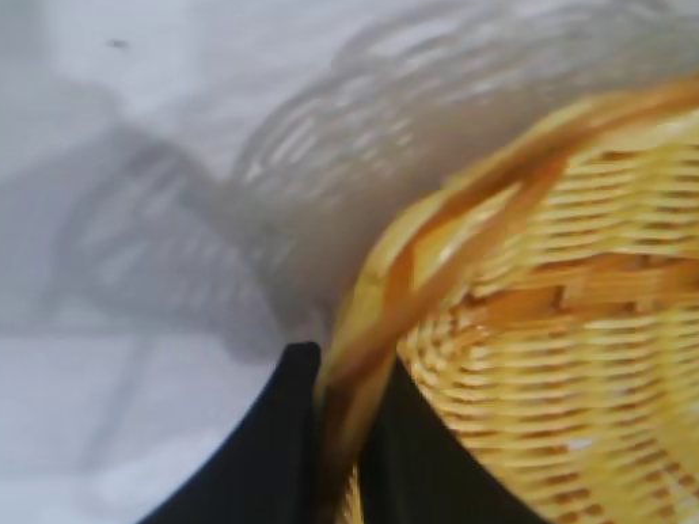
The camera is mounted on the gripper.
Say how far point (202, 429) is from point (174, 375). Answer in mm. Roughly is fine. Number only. 21
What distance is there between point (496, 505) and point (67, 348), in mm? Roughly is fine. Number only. 145
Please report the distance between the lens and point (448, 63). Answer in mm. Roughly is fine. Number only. 214
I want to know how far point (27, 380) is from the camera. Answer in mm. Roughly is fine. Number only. 187
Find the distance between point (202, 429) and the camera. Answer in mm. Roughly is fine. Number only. 215
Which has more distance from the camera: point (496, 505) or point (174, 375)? point (174, 375)
